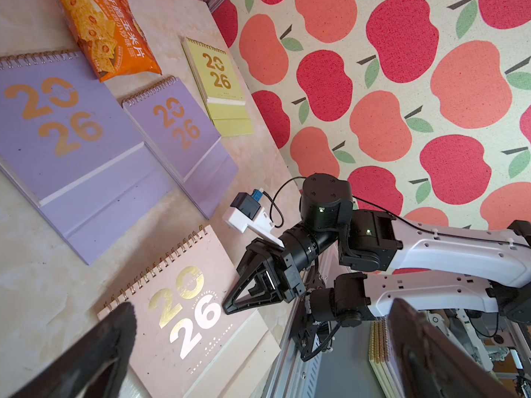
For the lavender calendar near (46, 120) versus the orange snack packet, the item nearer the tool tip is the lavender calendar.
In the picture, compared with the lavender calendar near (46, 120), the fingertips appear lower.
